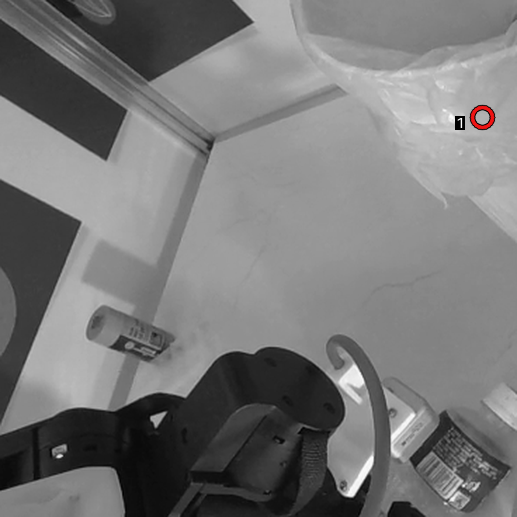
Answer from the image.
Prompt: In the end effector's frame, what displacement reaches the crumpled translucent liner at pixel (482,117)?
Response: right 2.4 inches / up 1.6 inches / forward 5.5 inches

